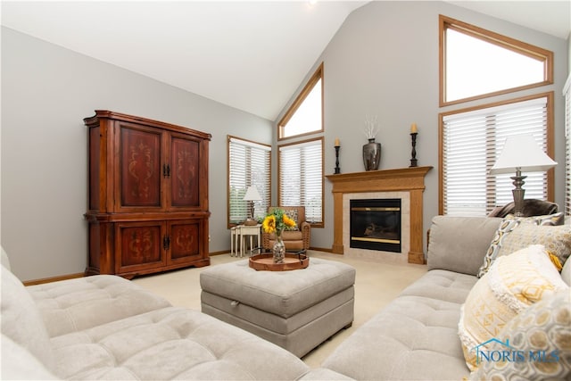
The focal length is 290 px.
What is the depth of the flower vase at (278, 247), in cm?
223.8
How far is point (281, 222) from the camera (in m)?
2.29
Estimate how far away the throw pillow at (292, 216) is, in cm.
535.2
